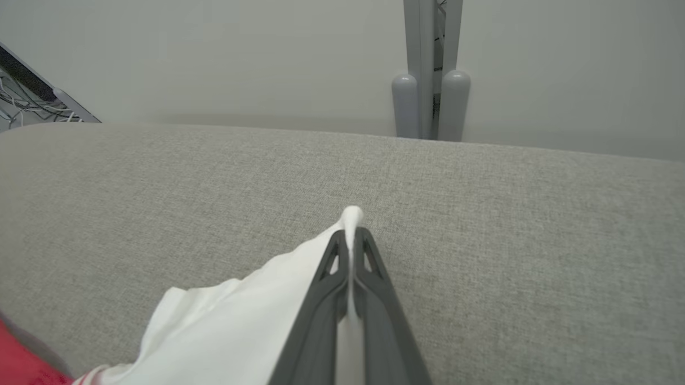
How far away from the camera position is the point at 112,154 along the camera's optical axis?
0.974 ft

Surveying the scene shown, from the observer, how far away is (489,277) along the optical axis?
0.124 m

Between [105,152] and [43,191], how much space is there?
2.89 inches

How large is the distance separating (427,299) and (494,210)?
64 mm

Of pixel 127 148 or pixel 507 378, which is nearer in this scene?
pixel 507 378

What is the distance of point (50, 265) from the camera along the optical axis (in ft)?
0.669

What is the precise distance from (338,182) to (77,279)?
7.62 inches

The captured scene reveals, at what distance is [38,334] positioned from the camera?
16.4 cm

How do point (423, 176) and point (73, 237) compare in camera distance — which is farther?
point (73, 237)

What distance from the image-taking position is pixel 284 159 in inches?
8.52

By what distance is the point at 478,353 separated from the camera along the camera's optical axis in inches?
4.16

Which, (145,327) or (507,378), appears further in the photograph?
(145,327)

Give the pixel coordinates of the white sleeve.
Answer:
(229, 325)

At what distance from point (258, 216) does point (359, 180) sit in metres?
0.070

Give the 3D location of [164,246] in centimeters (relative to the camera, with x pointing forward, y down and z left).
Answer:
(18.3, 3.6, 11.9)

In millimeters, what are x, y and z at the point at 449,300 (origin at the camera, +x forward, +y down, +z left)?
(121, 49, -48)

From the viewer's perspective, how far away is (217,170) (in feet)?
0.748

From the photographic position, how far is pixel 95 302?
168mm
